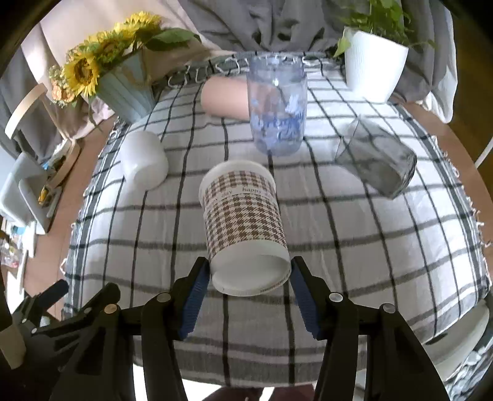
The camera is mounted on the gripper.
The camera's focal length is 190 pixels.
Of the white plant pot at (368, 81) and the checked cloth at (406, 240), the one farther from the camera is the white plant pot.
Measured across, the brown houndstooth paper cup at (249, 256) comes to 0.050m.
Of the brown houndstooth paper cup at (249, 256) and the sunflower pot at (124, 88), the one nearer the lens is the brown houndstooth paper cup.
